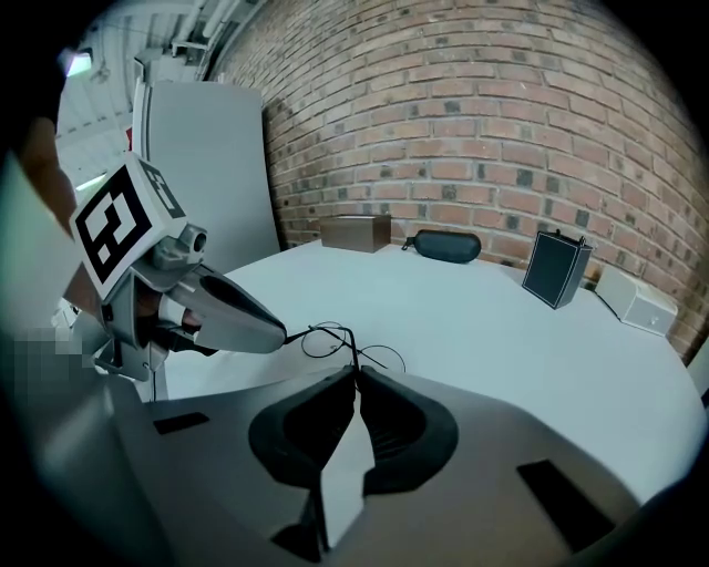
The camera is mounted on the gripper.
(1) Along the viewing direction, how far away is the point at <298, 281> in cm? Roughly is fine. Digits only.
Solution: 34
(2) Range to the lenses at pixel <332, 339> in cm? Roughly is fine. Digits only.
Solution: 20
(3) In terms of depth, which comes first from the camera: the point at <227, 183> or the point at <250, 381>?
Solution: point at <250, 381>
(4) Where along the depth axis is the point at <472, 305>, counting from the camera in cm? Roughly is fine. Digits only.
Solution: 24
